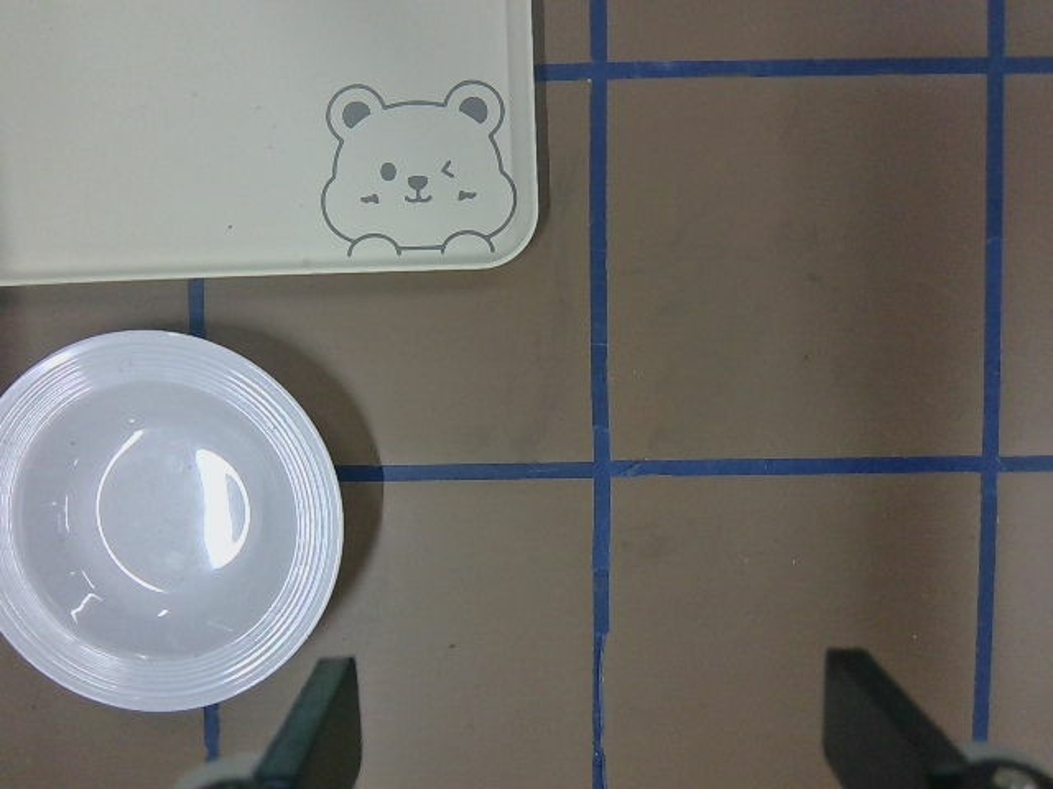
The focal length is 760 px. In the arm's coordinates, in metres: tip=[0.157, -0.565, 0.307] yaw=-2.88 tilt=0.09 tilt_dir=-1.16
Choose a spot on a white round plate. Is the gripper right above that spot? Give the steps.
White round plate: pixel (173, 513)
Going straight down, the gripper lands at: (559, 487)
Error right in the picture ≈ -0.237 m
Error up in the picture ≈ -0.013 m
Picture right, in the arm's axes = (cos(yaw), sin(yaw)) = (cos(-2.88), sin(-2.88)) = (-0.966, -0.259)
Picture up, in the arm's axes = (-sin(yaw), cos(yaw)) = (0.259, -0.966)
Move = error right × picture right + error up × picture up = -0.237 × (-0.966, -0.259) + (-0.013) × (0.259, -0.966) = (0.226, 0.074) m
New position = tip + move = (0.157, -0.565) + (0.226, 0.074) = (0.383, -0.491) m
Length of the move = √(0.226² + 0.074²) = 0.238 m
Lined up (within 0.02 m)? 0.238 ≥ 0.02, so no
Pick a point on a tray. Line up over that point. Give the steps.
Tray: pixel (191, 138)
Going straight down, the gripper lands at: (559, 487)
Error right in the picture ≈ -0.216 m
Error up in the picture ≈ 0.213 m
Picture right, in the arm's axes = (cos(yaw), sin(yaw)) = (cos(-2.88), sin(-2.88)) = (-0.966, -0.259)
Picture up, in the arm's axes = (-sin(yaw), cos(yaw)) = (0.259, -0.966)
Move = error right × picture right + error up × picture up = -0.216 × (-0.966, -0.259) + 0.213 × (0.259, -0.966) = (0.264, -0.150) m
New position = tip + move = (0.157, -0.565) + (0.264, -0.150) = (0.421, -0.715) m
Length of the move = √(0.264² + (-0.150)²) = 0.304 m
Lined up before the move (within 0.02 m)? 0.304 ≥ 0.02, so no
